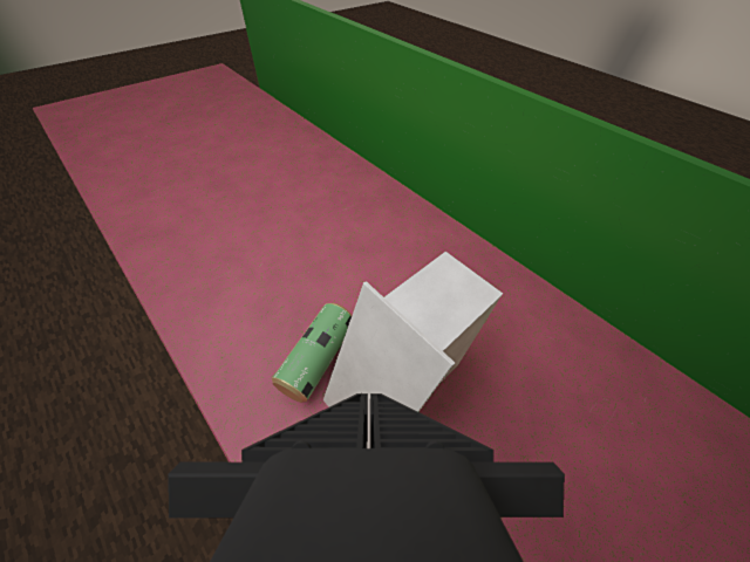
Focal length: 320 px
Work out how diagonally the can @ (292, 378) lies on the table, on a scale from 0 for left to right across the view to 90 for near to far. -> 64 deg
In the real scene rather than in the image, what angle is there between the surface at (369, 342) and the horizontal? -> 71 deg
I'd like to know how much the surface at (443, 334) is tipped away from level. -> 0 deg
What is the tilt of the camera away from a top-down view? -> 37 deg
